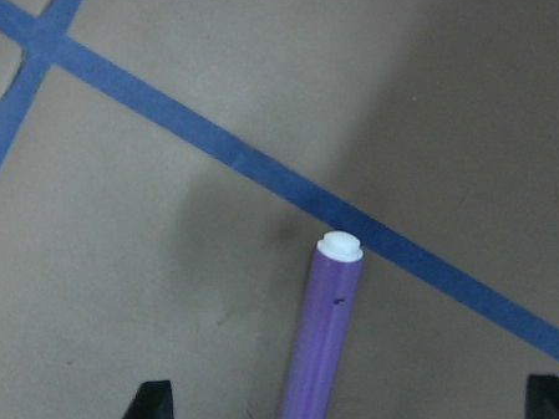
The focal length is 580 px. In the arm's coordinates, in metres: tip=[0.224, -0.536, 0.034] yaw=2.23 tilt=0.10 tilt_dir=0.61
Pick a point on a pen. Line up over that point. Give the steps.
Pen: pixel (316, 367)
Spot straight below the gripper: (339, 336)
Gap right in the image ≈ -0.007 m
Gap up in the image ≈ -0.012 m
Image right, in the arm's axes = (cos(yaw), sin(yaw)) = (cos(2.23), sin(2.23)) = (-0.612, 0.790)
Image up, in the arm's axes = (-sin(yaw), cos(yaw)) = (-0.790, -0.612)
Move = gap right × image right + gap up × image up = -0.007 × (-0.612, 0.790) + (-0.012) × (-0.790, -0.612) = (0.014, 0.002) m
Goal = tip + move = (0.224, -0.536) + (0.014, 0.002) = (0.238, -0.534) m
Length of the move = √(0.014² + 0.002²) = 0.014 m
Already lined up (within 0.02 m)? 0.014 < 0.02, so yes
